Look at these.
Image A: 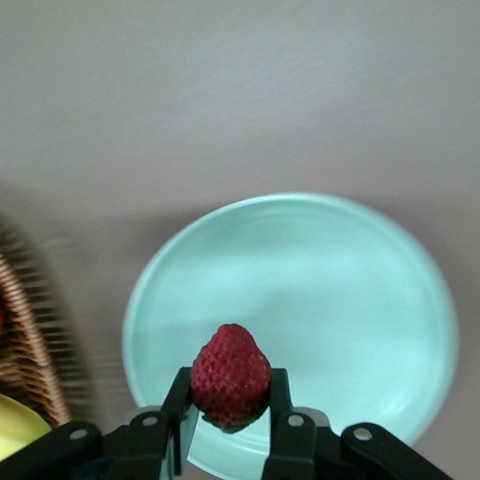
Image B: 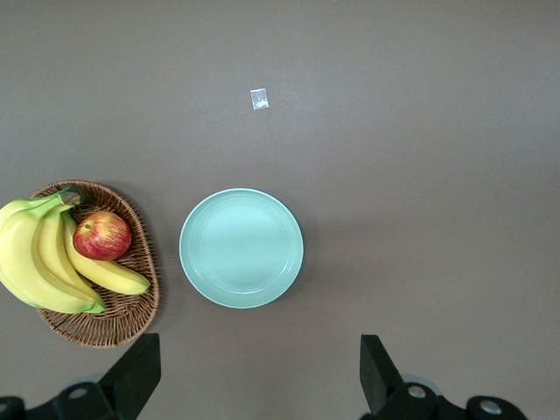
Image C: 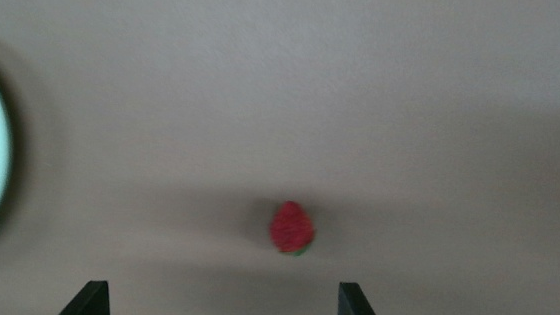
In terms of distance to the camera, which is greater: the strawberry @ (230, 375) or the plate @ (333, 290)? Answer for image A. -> It would be the plate.
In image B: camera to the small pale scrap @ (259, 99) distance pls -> Looks like 53.1 cm.
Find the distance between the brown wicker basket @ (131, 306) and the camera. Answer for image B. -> The depth is 57.5 cm.
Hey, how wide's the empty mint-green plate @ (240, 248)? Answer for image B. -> roughly 20.1 cm
